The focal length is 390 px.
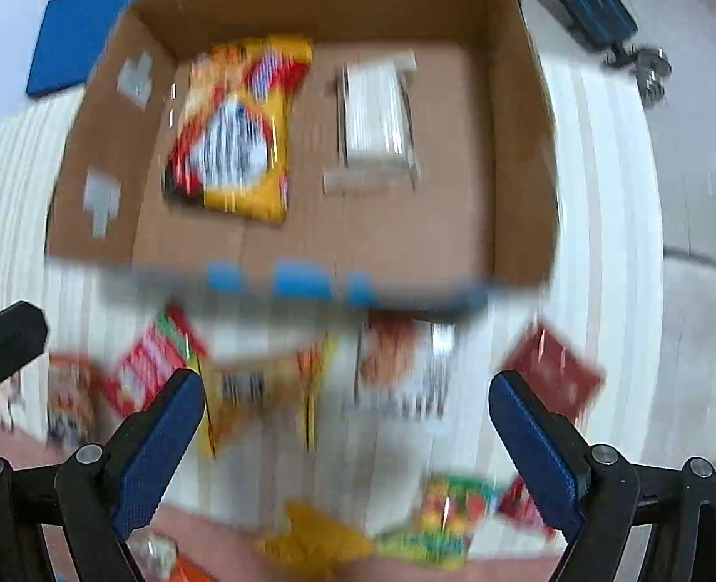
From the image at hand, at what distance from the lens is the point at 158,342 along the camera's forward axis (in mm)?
308

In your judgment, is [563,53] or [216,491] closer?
[216,491]

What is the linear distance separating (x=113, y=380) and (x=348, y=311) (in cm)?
24.2

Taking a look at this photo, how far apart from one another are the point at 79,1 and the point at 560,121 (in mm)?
1053

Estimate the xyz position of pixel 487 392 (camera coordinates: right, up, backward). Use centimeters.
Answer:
(10.0, -7.9, -27.9)

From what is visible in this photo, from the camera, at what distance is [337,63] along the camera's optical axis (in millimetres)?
301

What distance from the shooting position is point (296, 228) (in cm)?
29.7

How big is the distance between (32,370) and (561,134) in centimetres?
61.4

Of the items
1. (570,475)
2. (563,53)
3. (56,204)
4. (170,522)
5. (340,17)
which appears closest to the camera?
(570,475)

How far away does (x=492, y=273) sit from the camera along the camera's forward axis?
276 mm

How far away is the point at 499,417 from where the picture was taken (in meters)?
0.106

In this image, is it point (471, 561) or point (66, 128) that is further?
point (66, 128)

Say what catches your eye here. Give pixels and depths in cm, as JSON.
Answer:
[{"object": "noodle packet", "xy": [236, 142], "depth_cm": 27.1}, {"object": "yellow packet", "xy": [314, 534], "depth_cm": 26.1}, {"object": "cardboard box", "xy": [527, 124], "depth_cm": 21.1}, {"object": "white packet", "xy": [377, 124], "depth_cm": 26.1}]

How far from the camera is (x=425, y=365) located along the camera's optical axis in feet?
0.939

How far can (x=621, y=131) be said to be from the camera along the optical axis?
0.275 m

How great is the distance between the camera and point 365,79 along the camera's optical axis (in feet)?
0.869

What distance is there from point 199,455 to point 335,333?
169 millimetres

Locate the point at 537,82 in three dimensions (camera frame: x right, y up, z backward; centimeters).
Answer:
(10.8, 12.0, -18.5)
